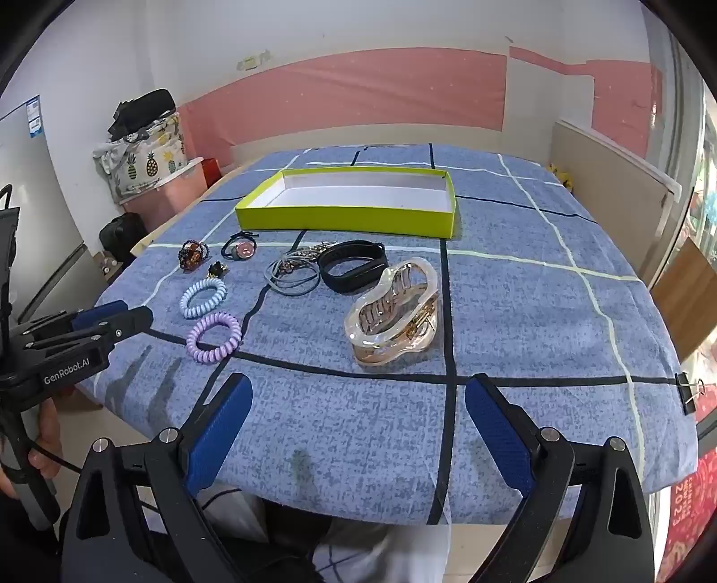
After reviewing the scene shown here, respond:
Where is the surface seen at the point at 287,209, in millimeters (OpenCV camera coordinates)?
(-83, -109, 309)

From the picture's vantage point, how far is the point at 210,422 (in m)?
0.072

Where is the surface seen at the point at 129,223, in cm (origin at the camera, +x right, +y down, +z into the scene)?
(-127.4, -43.4, 110.5)

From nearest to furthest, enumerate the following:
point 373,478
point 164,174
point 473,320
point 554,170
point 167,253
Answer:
point 373,478 → point 473,320 → point 167,253 → point 554,170 → point 164,174

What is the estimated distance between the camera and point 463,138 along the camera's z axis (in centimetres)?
124.2

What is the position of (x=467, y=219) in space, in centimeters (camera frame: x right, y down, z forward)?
(14.1, -10.4, 32.3)

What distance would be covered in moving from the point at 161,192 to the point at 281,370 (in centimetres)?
151.7

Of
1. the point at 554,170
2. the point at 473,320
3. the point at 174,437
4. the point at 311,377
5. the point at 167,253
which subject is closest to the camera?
the point at 174,437

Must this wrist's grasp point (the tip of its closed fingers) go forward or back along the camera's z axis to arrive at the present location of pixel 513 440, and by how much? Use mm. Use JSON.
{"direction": "back", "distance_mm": 64}

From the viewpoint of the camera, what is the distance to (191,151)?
157.1 centimetres

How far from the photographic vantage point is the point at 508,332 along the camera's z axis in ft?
0.630

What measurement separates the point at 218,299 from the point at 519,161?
2.209 feet

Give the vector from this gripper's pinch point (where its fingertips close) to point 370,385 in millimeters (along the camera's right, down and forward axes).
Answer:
(7, 16, 37)

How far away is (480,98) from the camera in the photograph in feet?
3.453

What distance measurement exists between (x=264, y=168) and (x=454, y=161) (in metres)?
0.431

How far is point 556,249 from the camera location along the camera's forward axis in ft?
0.888

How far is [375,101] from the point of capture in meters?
1.221

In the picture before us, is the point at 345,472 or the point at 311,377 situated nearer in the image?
the point at 345,472

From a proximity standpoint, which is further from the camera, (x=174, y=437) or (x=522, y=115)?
(x=522, y=115)

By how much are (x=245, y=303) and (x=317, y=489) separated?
0.566 feet

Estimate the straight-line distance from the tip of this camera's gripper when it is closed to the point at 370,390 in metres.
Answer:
0.040

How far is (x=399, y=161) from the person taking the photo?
0.508m

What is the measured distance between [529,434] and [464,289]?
0.182m

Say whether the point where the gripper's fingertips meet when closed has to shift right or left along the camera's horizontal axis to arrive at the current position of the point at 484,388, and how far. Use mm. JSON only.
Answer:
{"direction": "right", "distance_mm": 45}

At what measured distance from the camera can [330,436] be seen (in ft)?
0.476

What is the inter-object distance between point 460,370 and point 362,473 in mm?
91

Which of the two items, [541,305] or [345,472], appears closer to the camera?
[345,472]
